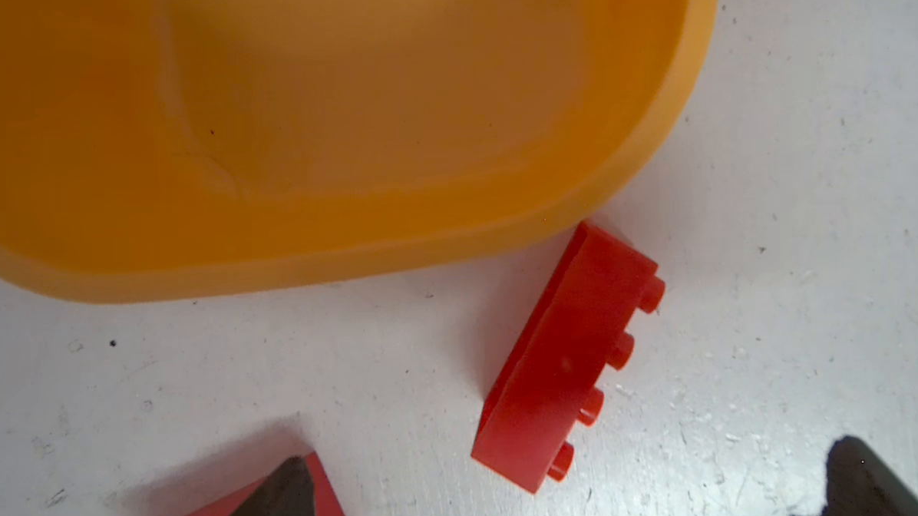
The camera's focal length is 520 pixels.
Compared with the spot now at the image centre, does the yellow-orange container near <269, 16> slip out of the picture earlier or later when the camera turns left?

later

Which vertical rule-of-thirds line is the yellow-orange container near <269, 16> farther from: right or left?

right

